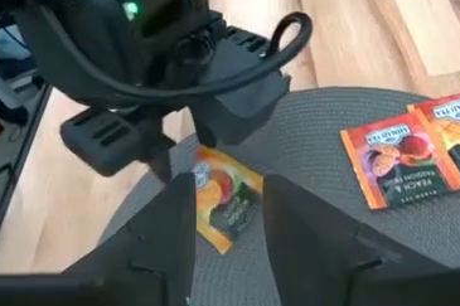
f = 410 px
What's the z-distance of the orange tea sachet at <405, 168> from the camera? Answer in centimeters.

It's roughly 30 centimeters from the lens.

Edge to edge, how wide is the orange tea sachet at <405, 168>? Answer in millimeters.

Probably around 64 millimeters.

